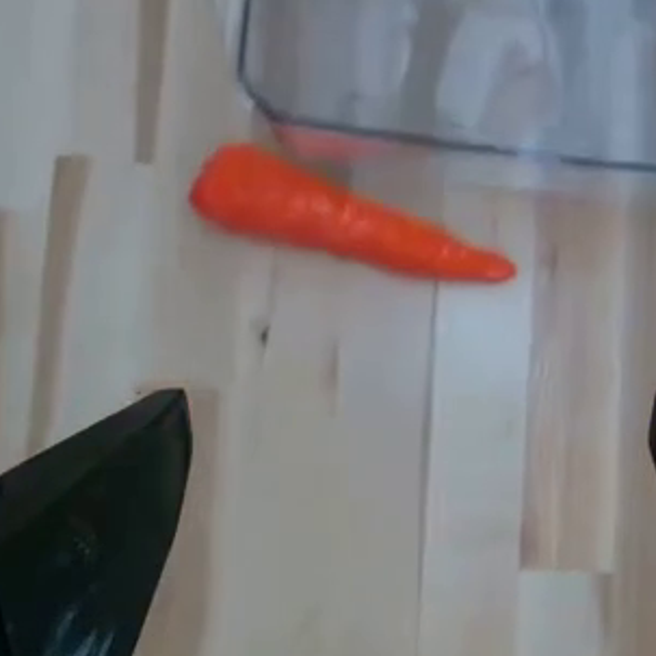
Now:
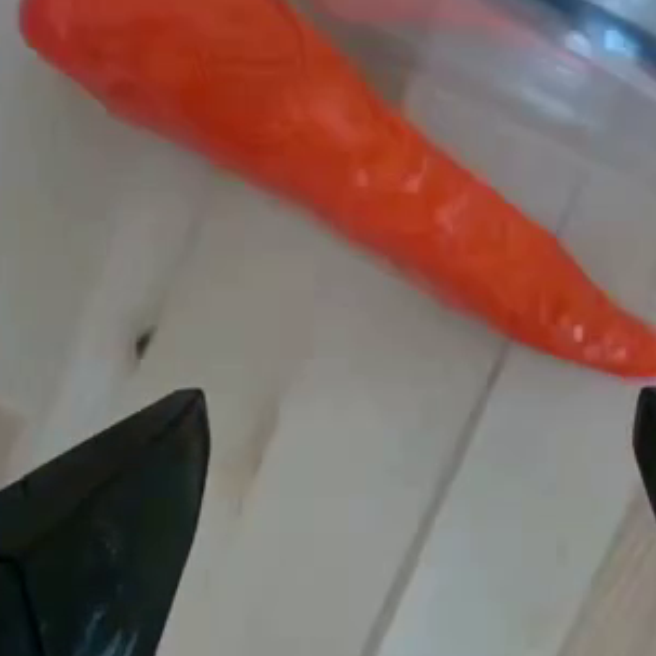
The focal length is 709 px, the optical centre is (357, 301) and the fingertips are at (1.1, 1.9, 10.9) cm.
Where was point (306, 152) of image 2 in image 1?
[308, 224]
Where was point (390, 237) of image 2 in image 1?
[359, 250]
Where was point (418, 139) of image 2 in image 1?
[357, 201]
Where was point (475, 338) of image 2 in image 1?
[419, 286]
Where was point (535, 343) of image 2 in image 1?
[448, 279]
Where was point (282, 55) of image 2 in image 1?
[286, 185]
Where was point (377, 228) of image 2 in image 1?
[351, 247]
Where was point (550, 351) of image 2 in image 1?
[457, 280]
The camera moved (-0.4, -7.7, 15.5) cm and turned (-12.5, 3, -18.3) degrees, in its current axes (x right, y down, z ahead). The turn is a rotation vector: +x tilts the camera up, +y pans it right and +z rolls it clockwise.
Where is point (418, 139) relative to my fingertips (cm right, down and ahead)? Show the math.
Same point in image 1: (357, 201)
Lens distortion: small
With the camera's turn undone = (357, 201) rotated by (12.5, -3, 18.3) degrees = (378, 38)
Disparity in y = 38 - 139 = -101 px
Pixels from centre = 38 - 301 = -263 px
Depth = (focal length * move down - pixels from centre * move ahead) / disparity = (709 * (-7.7) - (-263) * 15.5) / (-101) = (-5459.3 - (-4076.5)) / (-101) = -1382.8 / (-101) = 13.7 cm
Right of the camera = (x - centre x) * depth / focal length = (418 - 357) * 13.7 / 709 = 1.2 cm
Down from the camera = (y - centre y) * depth / focal length = (139 - 301) * 13.7 / 709 = -3.1 cm
From the fingertips = (right, down, depth) - fingertips = (1.2, -3.1, 13.7) - (1.1, 1.9, 10.9) = (0.1, -5.0, 2.8) cm
Between the fingers? no
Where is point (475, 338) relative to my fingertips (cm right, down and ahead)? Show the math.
Same point in image 1: (419, 286)
Lens distortion: small
With the camera's turn undone = (419, 286) rotated by (12.5, -3, 18.3) degrees = (410, 146)
Disparity in y = 146 - 338 = -192 px
Pixels from centre = 146 - 301 = -155 px
Depth = (focal length * move down - pixels from centre * move ahead) / disparity = (709 * (-7.7) - (-155) * 15.5) / (-192) = (-5459.3 - (-2402.5)) / (-192) = -3056.8 / (-192) = 15.9 cm
Right of the camera = (x - centre x) * depth / focal length = (475 - 357) * 15.9 / 709 = 2.6 cm
Down from the camera = (y - centre y) * depth / focal length = (338 - 301) * 15.9 / 709 = 0.8 cm
From the fingertips = (right, down, depth) - fingertips = (2.6, 0.8, 15.9) - (1.1, 1.9, 10.9) = (1.5, -1.1, 5.0) cm
Between the fingers? no
